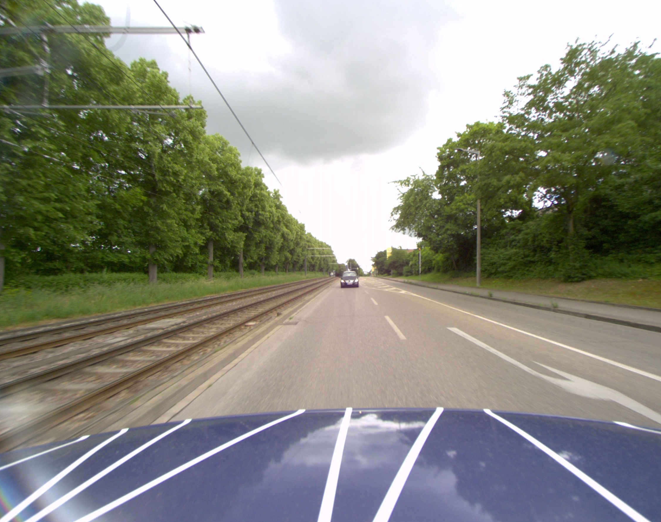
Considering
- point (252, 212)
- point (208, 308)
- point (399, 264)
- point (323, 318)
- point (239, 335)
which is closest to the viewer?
point (239, 335)

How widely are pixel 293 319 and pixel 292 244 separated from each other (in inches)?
1647

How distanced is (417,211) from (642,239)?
17560 mm

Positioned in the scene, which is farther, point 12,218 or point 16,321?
point 12,218

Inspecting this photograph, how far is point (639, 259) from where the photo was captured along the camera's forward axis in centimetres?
1153

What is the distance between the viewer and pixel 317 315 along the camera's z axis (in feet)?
33.7

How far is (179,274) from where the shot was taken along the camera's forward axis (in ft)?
74.0

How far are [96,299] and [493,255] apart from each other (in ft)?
85.4

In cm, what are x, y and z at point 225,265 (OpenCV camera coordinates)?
(-1208, 55, 3228)

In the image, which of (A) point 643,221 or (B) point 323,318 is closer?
(B) point 323,318

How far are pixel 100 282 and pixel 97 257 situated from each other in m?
1.70

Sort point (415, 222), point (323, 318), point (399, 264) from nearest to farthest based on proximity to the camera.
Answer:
point (323, 318) → point (415, 222) → point (399, 264)

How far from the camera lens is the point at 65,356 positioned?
21.1 ft

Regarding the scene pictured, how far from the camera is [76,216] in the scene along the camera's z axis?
13406 millimetres

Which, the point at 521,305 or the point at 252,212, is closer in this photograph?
the point at 521,305

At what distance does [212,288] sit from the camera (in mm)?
21933

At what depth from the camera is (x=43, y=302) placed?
9880mm

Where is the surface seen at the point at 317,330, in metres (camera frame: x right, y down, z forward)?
(-0.35, 2.01, 7.71)

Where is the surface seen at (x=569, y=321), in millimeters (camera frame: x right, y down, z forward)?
(7761, 1947, 8071)

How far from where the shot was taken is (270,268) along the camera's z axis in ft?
171

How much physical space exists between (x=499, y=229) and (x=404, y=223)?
10.4 m

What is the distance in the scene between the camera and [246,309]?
1281cm

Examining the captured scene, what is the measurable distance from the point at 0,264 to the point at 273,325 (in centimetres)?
1146
